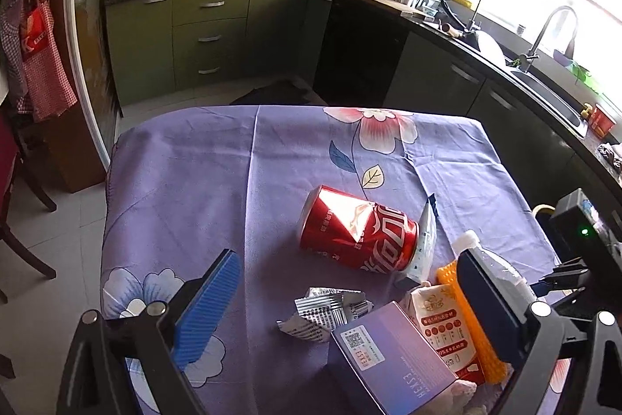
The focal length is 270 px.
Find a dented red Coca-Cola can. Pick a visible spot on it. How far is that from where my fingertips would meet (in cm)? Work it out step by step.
Where the fingertips would meet: pixel (347, 249), depth: about 13.1 cm
Dented red Coca-Cola can: pixel (363, 235), depth: about 23.8 cm
Ahead = object depth - fingertip depth = 23.8 - 13.1 = 10.7 cm
Right of the fingertips: about 1.4 cm
Down from the fingertips: about 1.5 cm
Distance = sqrt(ahead^2 + right^2 + down^2) = sqrt(10.7^2 + 1.4^2 + 1.5^2) = 10.9 cm
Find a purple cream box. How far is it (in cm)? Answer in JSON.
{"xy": [388, 370], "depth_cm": 13.5}
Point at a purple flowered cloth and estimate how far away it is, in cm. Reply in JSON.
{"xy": [200, 183], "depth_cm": 28.6}
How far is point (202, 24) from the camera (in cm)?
120.0
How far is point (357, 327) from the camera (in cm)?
16.1
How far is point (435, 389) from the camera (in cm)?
12.3
